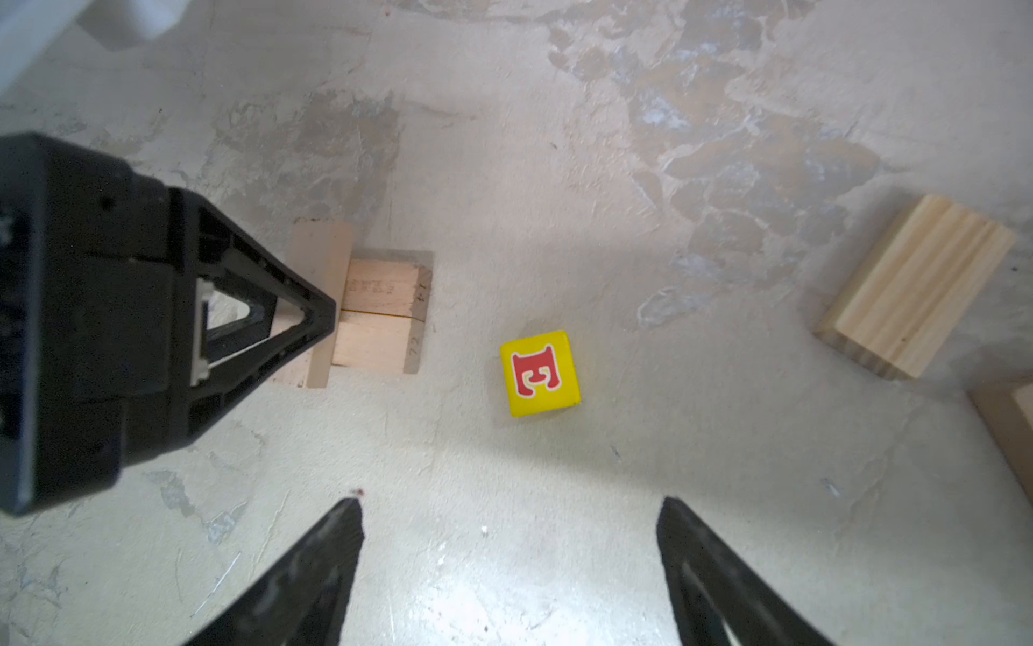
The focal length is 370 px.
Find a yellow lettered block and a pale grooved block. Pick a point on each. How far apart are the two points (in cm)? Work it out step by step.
Yellow lettered block: at (543, 388), depth ≈ 14.7 cm
Pale grooved block: at (909, 292), depth ≈ 13.0 cm
Difference across the image ≈ 13.4 cm
Depth difference = 14.7 − 13.0 = 1.7 cm
Distance = √(difference across the image² + depth difference²) = √(13.4² + 1.7²) = 13.5 cm
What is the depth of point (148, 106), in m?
0.26
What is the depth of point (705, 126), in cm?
17.1
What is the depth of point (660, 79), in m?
0.18
